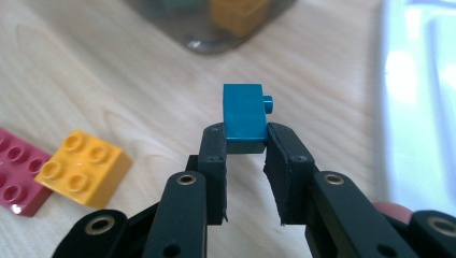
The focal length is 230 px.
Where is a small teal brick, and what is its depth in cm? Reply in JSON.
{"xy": [244, 113], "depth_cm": 10.4}
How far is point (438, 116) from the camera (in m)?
0.144
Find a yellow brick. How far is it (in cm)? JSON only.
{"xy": [83, 167], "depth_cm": 11.8}
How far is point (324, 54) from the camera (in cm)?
17.9
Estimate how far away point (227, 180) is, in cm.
13.3
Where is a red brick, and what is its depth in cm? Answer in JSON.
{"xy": [18, 171], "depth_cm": 12.7}
